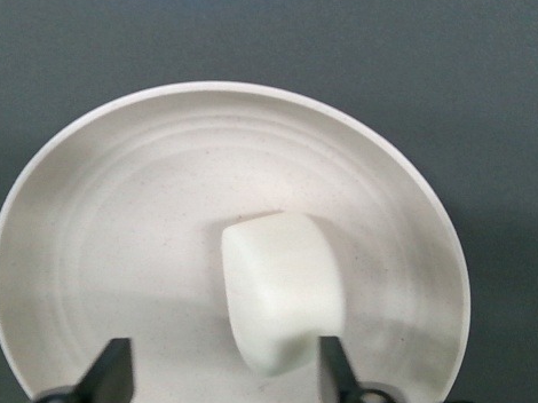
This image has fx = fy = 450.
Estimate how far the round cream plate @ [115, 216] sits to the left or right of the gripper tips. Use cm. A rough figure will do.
left by 5 centimetres
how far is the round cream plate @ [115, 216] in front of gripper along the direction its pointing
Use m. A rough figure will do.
0.03 metres
